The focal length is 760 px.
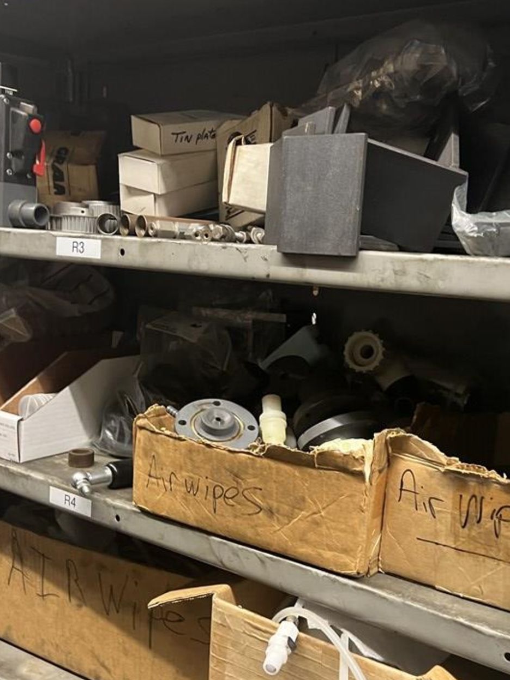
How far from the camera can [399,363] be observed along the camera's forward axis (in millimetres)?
1103

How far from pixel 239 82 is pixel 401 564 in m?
0.96

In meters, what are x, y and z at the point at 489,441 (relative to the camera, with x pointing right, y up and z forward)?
(0.32, -0.14, 1.02)

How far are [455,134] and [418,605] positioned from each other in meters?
0.55

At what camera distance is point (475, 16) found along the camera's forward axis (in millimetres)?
1125

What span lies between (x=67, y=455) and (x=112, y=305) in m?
0.40

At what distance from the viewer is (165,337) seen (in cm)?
129

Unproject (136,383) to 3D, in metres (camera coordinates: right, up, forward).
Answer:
(-0.19, -0.07, 1.21)

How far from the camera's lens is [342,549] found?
2.69ft

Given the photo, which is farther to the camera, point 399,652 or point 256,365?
point 256,365

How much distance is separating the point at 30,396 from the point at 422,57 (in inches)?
30.3

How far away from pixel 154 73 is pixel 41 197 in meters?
0.40

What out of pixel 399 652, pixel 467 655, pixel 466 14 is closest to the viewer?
pixel 467 655

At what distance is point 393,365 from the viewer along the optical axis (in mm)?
1099

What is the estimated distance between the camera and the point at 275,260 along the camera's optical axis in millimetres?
838

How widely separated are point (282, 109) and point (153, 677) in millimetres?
849

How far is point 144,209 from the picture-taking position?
43.8 inches

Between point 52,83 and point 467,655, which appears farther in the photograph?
point 52,83

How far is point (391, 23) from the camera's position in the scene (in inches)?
46.7

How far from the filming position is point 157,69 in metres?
1.56

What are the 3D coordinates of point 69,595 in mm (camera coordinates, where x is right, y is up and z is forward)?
(-297, -409, 1206)

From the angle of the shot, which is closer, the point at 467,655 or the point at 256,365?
the point at 467,655

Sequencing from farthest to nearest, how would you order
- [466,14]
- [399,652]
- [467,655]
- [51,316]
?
[51,316] > [466,14] > [399,652] > [467,655]
